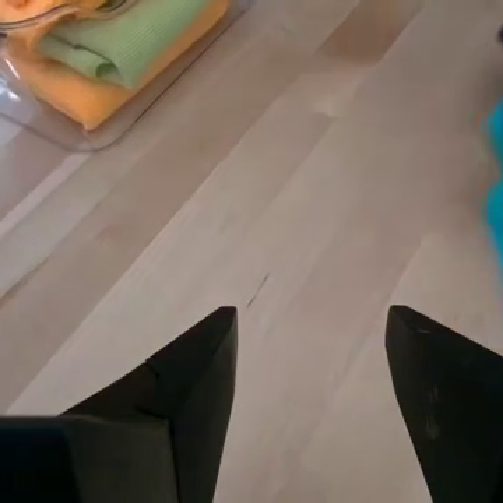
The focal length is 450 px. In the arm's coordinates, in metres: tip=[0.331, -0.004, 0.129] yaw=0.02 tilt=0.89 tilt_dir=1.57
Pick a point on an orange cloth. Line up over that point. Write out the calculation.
Orange cloth: pixel (88, 98)
Spot straight below the gripper: (283, 434)
Gap right in the image ≈ -0.129 m
Gap up in the image ≈ 0.210 m
Image right, in the arm's axes = (cos(yaw), sin(yaw)) = (cos(0.02), sin(0.02)) = (1.000, 0.020)
Image up, in the arm's axes = (-sin(yaw), cos(yaw)) = (-0.020, 1.000)
Move = gap right × image right + gap up × image up = -0.129 × (1.000, 0.020) + 0.210 × (-0.020, 1.000) = (-0.133, 0.207) m
Target = tip + move = (0.331, -0.004) + (-0.133, 0.207) = (0.198, 0.203) m
Length of the move = √((-0.133)² + 0.207²) = 0.246 m
Lined up already (within 0.02 m)? 0.246 ≥ 0.02, so no
